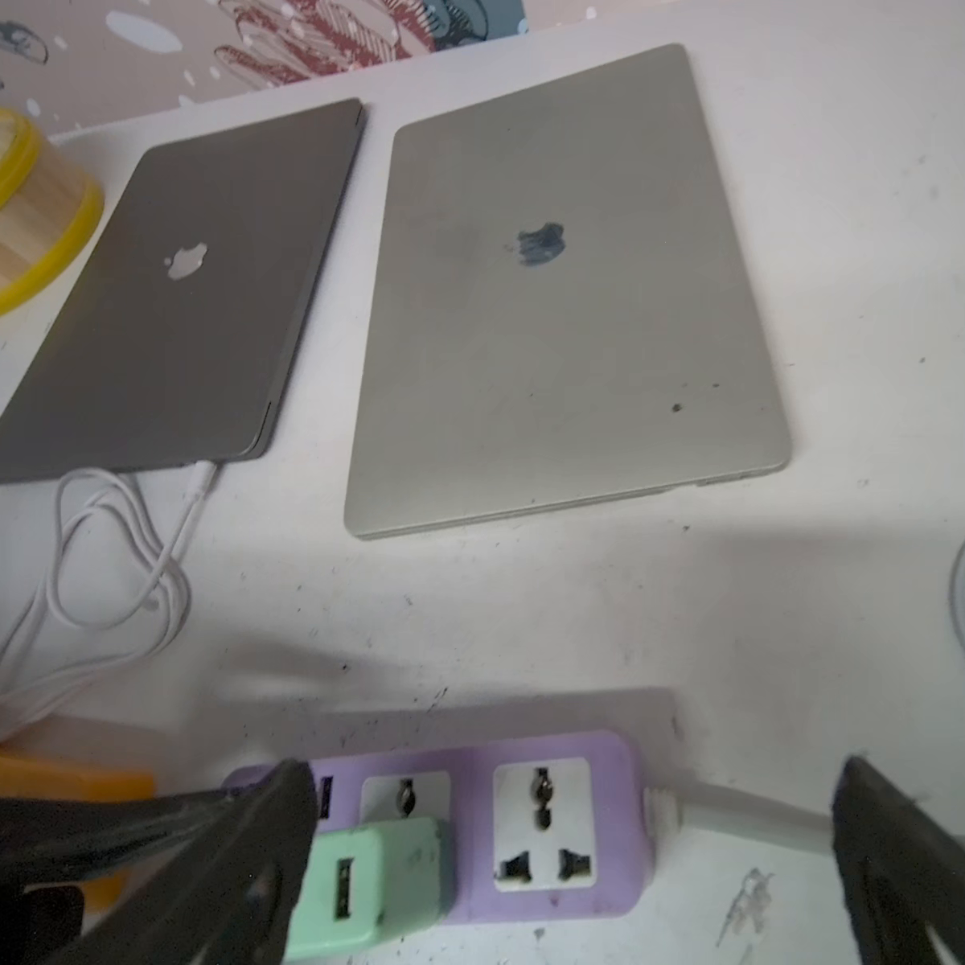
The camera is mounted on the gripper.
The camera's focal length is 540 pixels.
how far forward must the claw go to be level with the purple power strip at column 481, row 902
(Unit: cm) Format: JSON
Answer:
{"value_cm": 3.5}
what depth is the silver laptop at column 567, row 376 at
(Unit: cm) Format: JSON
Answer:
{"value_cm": 27.3}
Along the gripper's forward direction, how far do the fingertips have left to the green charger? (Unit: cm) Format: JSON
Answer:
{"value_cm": 2.1}
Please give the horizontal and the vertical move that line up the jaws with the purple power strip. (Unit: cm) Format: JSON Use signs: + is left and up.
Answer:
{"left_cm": 2.7, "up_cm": -10.1}
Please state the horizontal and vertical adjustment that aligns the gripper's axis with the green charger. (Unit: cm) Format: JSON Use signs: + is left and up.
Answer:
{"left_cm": 4.9, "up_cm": -6.1}
